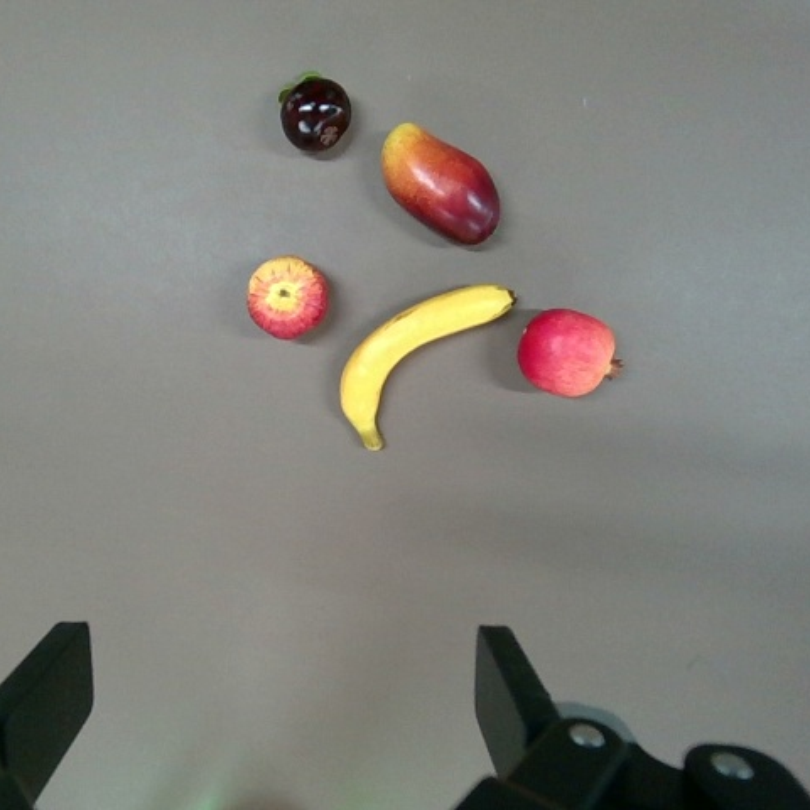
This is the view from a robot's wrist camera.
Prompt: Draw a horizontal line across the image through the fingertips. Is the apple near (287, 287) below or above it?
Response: Above.

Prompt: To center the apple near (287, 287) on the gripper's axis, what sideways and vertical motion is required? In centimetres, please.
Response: 2 centimetres to the left; 13 centimetres up.

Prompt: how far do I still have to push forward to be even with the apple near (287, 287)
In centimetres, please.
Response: Approx. 40 centimetres.

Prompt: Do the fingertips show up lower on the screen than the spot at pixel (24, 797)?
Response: No.

